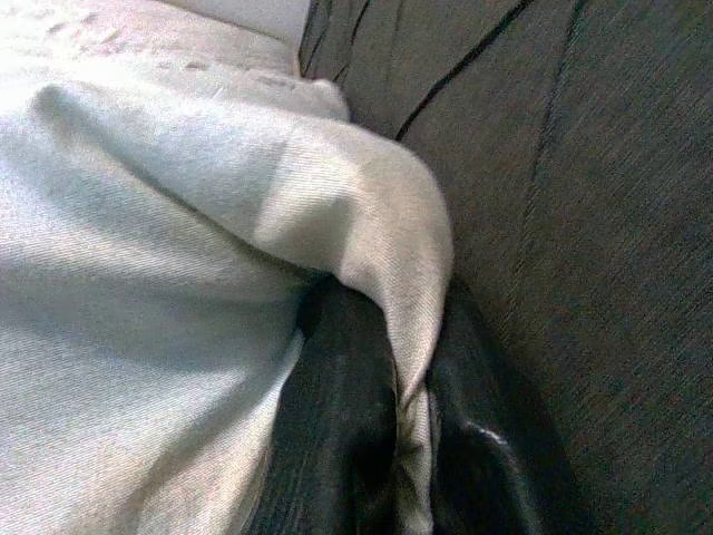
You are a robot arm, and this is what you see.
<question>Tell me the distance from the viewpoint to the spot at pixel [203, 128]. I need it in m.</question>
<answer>0.071m</answer>
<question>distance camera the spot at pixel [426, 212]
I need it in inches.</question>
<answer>2.7in</answer>
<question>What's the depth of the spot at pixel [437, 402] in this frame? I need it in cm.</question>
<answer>6.1cm</answer>
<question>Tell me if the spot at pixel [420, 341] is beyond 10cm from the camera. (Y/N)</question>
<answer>N</answer>
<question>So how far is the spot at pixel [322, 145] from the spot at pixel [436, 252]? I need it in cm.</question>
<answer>2.3cm</answer>
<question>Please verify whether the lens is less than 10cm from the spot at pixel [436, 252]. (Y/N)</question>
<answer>Y</answer>
